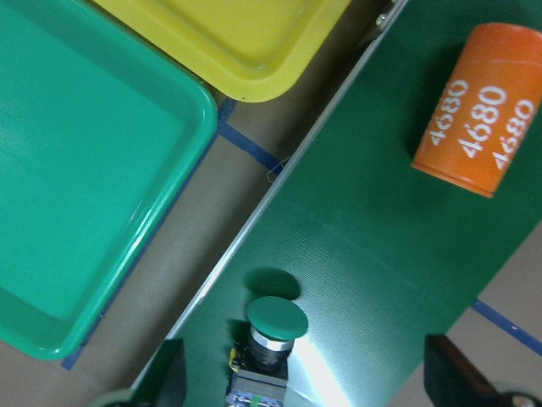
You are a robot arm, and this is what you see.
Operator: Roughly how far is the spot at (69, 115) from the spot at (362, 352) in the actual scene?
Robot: ~270 mm
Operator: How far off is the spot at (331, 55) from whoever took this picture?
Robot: ~289 mm
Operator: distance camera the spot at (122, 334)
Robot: ~336 mm
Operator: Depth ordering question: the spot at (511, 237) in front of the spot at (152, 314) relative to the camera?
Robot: yes
